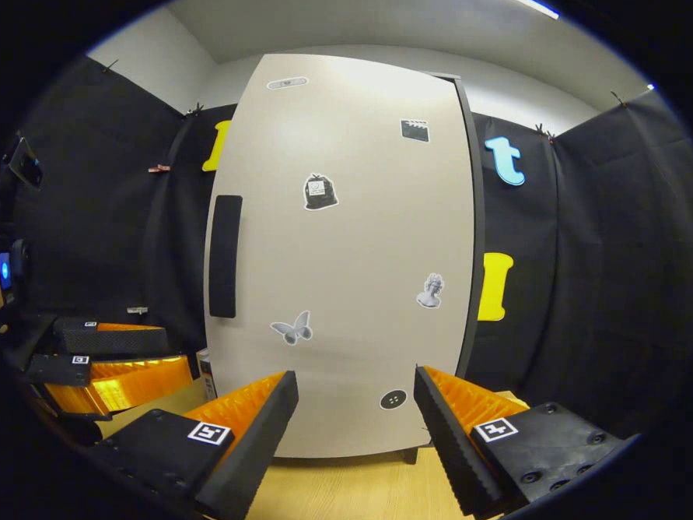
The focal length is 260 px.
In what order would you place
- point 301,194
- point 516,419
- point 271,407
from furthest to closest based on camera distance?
1. point 301,194
2. point 271,407
3. point 516,419

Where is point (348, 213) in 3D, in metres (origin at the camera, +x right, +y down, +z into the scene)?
(0.002, -0.062, 0.291)

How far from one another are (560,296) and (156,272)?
168.0 cm

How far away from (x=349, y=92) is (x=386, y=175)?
0.173 meters

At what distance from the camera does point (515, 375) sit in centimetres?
80.3

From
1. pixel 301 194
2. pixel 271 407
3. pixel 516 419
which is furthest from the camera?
pixel 301 194

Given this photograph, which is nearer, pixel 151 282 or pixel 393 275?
pixel 393 275

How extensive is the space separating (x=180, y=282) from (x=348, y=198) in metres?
0.827

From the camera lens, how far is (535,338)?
0.806 meters

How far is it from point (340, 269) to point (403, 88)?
0.344m

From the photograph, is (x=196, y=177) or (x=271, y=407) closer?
(x=271, y=407)

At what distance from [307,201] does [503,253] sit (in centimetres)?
86.9

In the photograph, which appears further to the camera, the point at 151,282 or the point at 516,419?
the point at 151,282

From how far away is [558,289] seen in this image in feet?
2.570

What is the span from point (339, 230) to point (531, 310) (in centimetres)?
98.5

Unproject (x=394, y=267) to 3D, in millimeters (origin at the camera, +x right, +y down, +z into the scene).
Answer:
(58, 10, 295)

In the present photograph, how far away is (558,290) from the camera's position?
77.9cm

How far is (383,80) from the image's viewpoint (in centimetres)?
30.4

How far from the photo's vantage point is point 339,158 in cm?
29.2

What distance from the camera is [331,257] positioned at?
28.8 cm

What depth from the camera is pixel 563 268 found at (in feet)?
2.549

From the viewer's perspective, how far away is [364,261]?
0.292m

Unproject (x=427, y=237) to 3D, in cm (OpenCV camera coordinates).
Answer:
(10.1, -3.2, 30.0)
